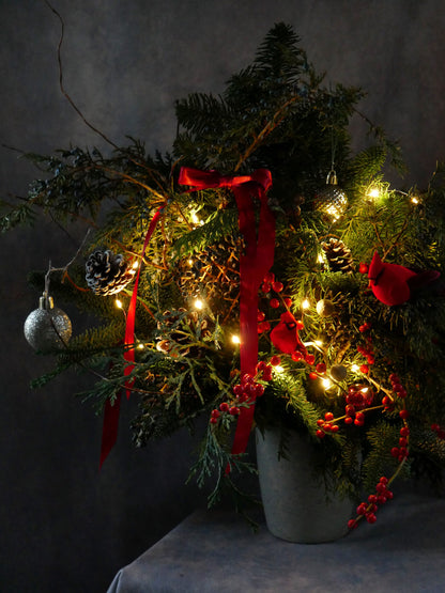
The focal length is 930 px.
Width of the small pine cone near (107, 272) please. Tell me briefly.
Looks like 61 mm.
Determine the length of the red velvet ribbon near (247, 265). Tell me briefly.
326 mm end to end.
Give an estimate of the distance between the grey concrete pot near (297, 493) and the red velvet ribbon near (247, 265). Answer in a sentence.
They're about 331 mm apart.
